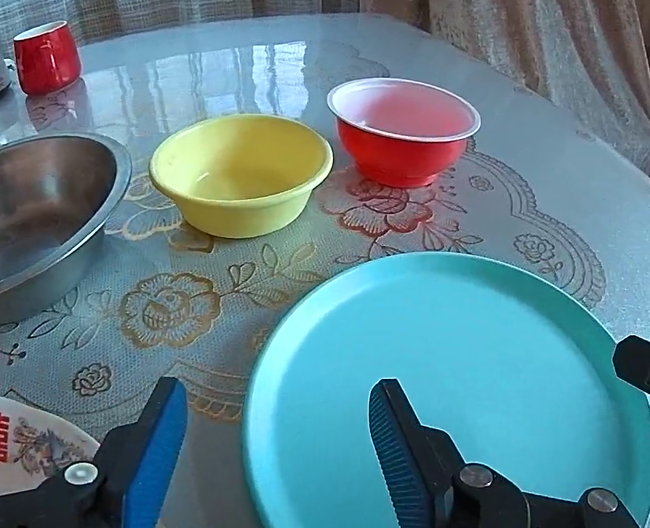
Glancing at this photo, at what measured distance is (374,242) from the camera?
11.08 inches

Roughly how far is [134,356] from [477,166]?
0.30 meters

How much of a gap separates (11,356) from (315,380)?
16.6 centimetres

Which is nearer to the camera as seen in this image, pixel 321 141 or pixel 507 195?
pixel 321 141

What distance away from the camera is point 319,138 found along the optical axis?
0.957ft

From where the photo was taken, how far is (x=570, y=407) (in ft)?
0.64

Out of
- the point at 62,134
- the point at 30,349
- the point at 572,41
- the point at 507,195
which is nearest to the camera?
the point at 30,349

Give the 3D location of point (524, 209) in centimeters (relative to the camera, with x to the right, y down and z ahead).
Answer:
(15.5, -4.2, 32.0)

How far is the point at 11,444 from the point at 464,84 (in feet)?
1.88

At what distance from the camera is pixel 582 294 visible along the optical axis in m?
0.26

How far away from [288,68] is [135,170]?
271 mm

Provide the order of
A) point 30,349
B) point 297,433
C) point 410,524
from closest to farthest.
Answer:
point 410,524, point 297,433, point 30,349

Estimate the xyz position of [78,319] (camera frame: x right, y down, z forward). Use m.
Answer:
(-0.136, 0.031, 0.221)

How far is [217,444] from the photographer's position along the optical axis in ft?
0.58

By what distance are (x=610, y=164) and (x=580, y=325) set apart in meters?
0.27

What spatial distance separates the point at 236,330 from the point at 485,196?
0.710 ft

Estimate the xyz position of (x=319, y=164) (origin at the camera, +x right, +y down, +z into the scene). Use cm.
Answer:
(-0.3, -6.4, 28.2)

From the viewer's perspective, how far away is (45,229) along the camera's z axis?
10.67 inches

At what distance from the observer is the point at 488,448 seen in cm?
18.1

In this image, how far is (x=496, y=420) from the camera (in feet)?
0.63

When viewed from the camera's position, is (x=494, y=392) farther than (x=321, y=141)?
No

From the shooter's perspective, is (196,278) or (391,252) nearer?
(196,278)

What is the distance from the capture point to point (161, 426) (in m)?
0.09
